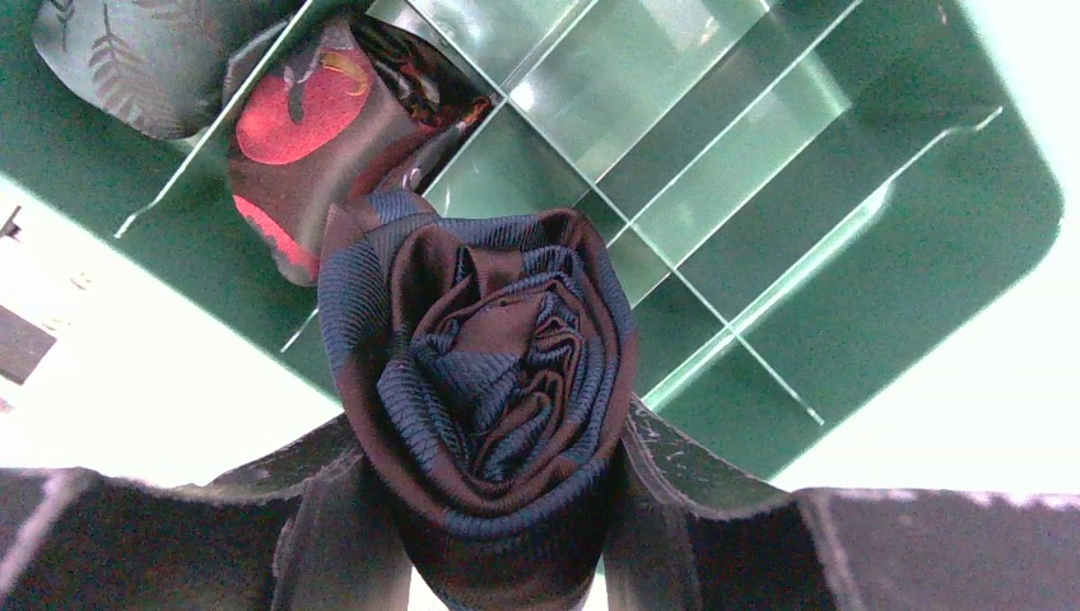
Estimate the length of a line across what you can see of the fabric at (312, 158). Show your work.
True span ≈ 8.1 cm
Endpoints: (246, 218), (434, 50)
Apparent span = sqrt((434 - 246)^2 + (218 - 50)^2) = 252 px
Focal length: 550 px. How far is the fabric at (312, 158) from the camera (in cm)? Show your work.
Distance = focal length * true span / apparent span = 550 * 8.1 / 252 = 17.7 cm
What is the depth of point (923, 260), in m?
0.239
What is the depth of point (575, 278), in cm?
10.7
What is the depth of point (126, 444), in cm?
28.5
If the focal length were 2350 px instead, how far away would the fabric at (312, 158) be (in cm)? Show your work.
Distance = focal length * true span / apparent span = 2350 * 8.1 / 252 = 75.5 cm
